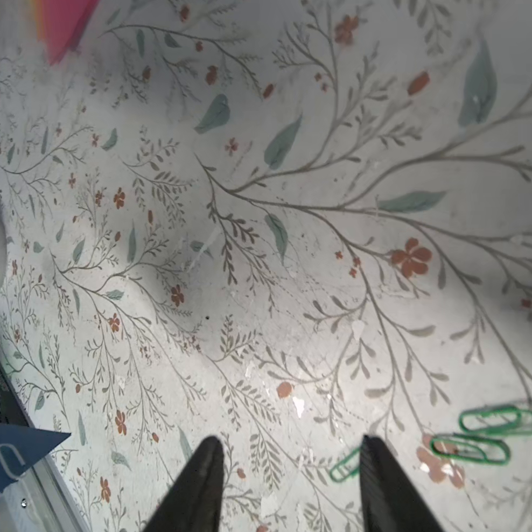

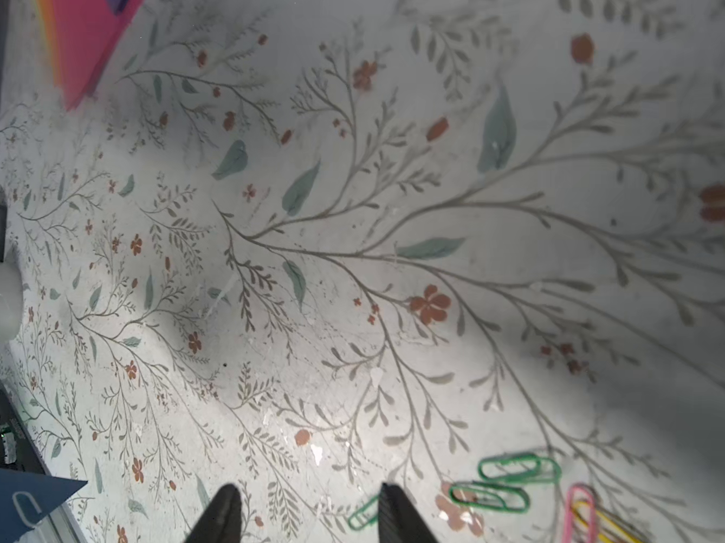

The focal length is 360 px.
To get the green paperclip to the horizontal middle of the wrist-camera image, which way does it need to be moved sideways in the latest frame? left
